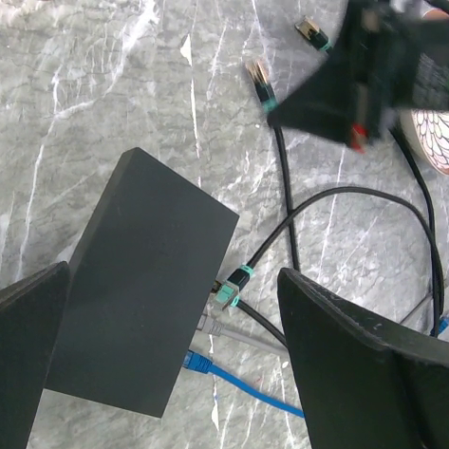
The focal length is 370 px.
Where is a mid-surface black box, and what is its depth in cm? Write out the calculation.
Location: (151, 251)
Edges: (92, 400), (179, 176)
Apparent size = sqrt((179 - 92)^2 + (400 - 176)^2) = 240 px
Real size: about 15.7 cm
Depth = focal length * real size / apparent size = 370 * 15.7 / 240 = 24.2 cm
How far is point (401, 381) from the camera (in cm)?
6.3
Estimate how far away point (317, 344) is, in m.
0.103
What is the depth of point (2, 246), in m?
0.225
